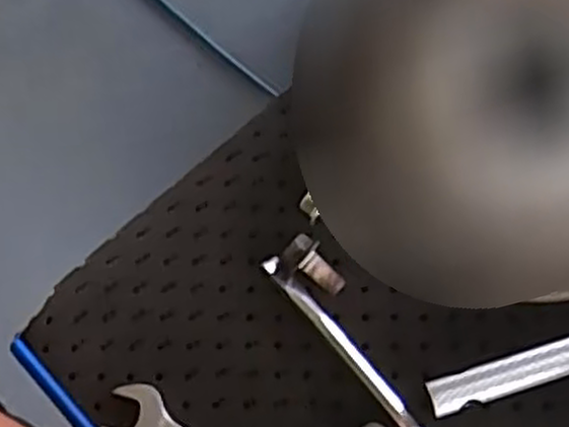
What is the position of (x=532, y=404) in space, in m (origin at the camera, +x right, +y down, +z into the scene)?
(0.132, 0.101, 0.415)

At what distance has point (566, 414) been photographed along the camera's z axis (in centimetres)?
41.2

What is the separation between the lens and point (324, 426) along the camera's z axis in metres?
0.414

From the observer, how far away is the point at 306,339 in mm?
434

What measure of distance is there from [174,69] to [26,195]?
1.744 ft

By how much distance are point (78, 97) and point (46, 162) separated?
0.197m

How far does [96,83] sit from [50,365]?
153.8cm

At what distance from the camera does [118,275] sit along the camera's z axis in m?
0.452

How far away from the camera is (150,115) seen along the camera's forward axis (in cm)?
189.2

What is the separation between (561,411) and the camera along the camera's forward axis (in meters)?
0.413

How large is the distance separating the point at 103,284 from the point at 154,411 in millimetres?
79

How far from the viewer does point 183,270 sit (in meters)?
0.450

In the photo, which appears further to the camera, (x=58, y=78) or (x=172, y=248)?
(x=58, y=78)

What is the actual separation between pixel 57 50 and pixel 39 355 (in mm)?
1577

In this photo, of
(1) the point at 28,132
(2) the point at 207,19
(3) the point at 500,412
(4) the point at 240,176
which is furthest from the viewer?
(1) the point at 28,132

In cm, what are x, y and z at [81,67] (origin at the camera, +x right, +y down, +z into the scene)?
(-47.7, -34.3, 188.8)

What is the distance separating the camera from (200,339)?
0.436 m

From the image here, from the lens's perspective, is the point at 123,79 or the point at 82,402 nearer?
the point at 82,402

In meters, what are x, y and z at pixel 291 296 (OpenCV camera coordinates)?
(0.004, 0.046, 0.441)

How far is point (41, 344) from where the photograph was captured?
43.9 centimetres

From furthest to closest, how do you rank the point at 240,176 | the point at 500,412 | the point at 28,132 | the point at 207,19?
the point at 28,132, the point at 207,19, the point at 240,176, the point at 500,412

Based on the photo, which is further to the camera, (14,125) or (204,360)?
(14,125)

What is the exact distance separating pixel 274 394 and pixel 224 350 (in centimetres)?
3.6
